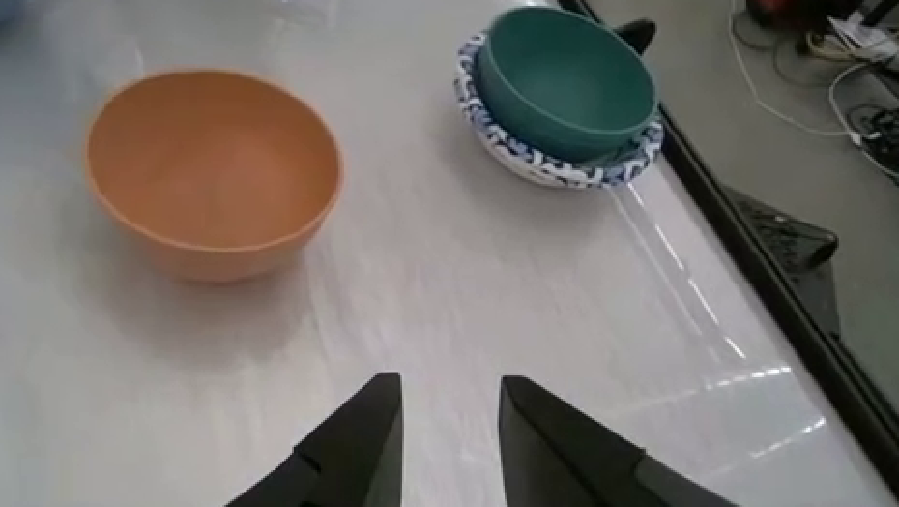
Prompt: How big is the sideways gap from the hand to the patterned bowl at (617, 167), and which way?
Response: 17.2 centimeters right or so.

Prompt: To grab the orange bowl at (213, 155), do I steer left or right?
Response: Left, that's it.

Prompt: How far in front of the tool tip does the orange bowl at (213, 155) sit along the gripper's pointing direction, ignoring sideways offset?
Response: Something like 35.0 centimeters.

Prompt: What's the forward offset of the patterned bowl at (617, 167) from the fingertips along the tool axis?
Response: Approx. 41.5 centimeters.

